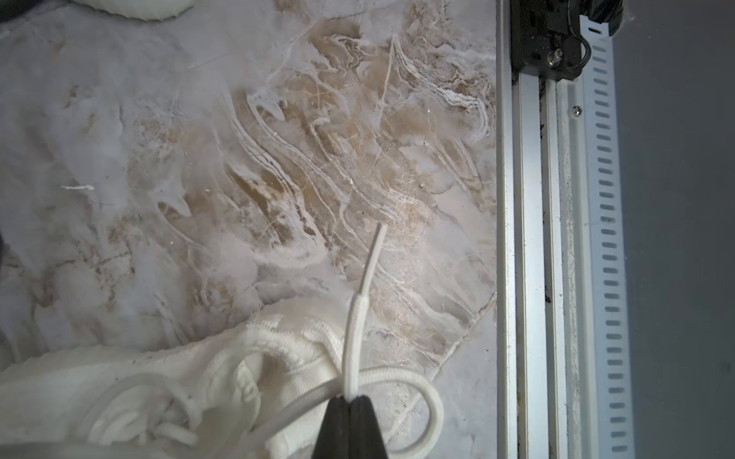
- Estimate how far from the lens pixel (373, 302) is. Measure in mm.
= 224
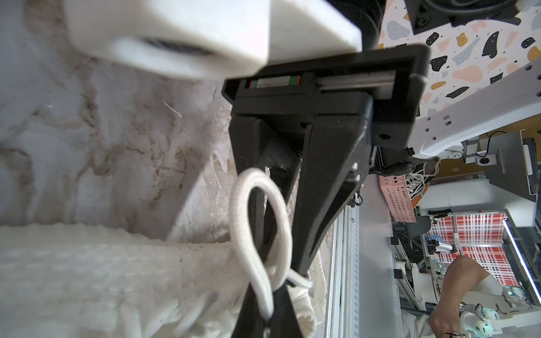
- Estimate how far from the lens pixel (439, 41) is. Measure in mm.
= 505
